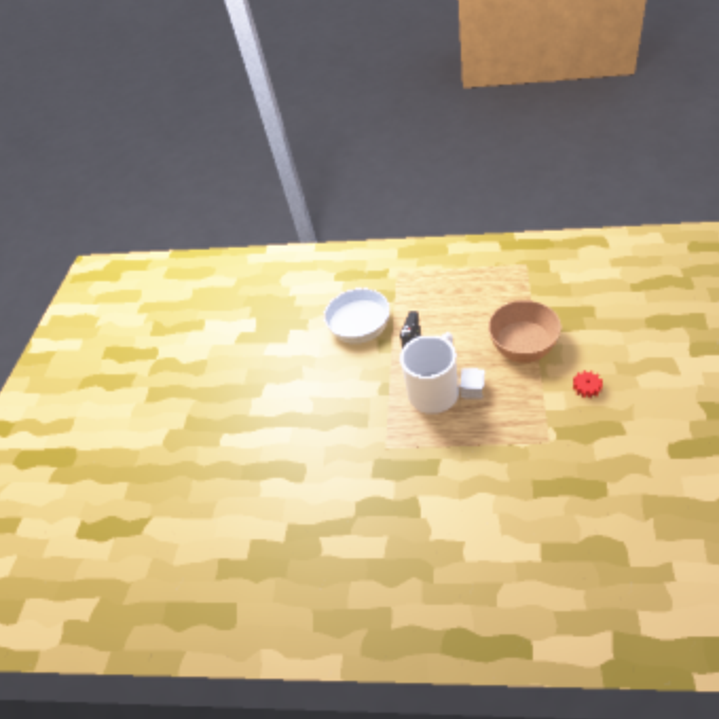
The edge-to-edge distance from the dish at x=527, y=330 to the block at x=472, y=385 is 5 centimeters.
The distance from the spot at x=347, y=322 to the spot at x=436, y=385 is 28 centimeters.
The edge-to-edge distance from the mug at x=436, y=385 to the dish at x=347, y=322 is 12 centimeters.
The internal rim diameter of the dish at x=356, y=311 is 12 centimeters.
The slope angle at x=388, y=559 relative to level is 0°.
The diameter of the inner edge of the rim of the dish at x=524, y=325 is 12 centimeters.
